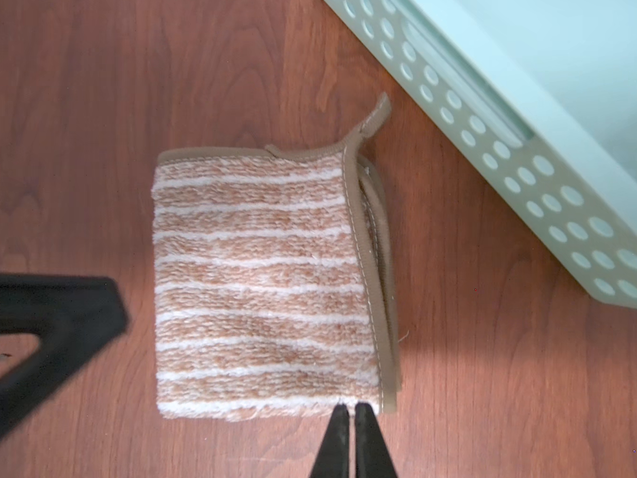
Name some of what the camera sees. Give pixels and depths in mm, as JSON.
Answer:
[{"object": "table", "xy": [65, 113], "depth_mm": 228}, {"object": "basket", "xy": [481, 162], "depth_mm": 146}, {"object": "cloth", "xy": [269, 284], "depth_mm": 165}]

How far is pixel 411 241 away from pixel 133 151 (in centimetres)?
17.7

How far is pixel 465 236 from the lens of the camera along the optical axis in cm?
16.7

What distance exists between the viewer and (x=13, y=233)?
0.22 meters

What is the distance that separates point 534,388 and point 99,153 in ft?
0.93

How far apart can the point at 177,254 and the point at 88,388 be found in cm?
9.2

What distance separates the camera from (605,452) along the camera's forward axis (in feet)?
0.46

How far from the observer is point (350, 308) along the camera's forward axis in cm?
15.4

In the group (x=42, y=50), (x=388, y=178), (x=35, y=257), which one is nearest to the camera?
(x=388, y=178)

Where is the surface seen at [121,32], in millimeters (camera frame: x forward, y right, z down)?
(229, -126, -125)

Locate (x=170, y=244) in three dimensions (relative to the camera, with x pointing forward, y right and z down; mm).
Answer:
(182, -77, 3)

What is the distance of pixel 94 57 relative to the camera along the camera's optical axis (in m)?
0.23

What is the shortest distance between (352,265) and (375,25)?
0.11m

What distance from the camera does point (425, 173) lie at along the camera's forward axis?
176mm

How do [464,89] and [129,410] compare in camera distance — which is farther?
[129,410]

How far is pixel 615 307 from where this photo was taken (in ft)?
0.48

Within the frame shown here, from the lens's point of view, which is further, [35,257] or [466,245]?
[35,257]

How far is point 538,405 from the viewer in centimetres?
14.9
